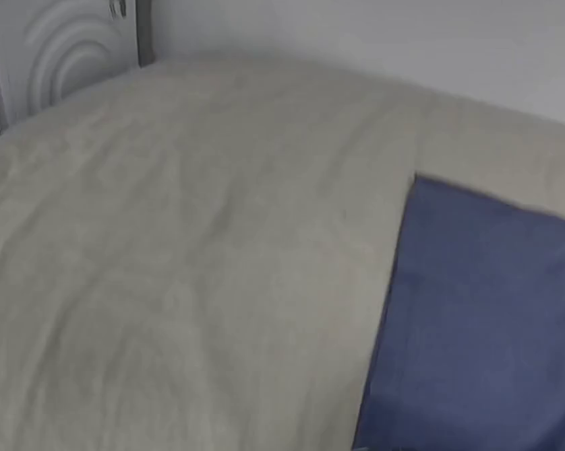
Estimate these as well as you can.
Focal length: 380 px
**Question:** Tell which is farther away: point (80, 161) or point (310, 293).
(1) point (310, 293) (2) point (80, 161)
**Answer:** (2)

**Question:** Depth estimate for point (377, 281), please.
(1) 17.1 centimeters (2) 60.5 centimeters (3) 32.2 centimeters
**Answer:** (3)

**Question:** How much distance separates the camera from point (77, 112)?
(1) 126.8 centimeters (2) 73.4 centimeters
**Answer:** (2)

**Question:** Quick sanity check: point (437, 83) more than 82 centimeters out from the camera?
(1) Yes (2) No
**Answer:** (1)

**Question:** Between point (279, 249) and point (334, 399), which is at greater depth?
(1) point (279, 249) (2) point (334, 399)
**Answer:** (1)

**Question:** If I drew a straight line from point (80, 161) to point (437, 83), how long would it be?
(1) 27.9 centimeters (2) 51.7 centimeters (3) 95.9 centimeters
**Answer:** (3)

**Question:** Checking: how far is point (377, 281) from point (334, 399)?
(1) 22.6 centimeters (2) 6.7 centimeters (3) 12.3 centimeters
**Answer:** (3)

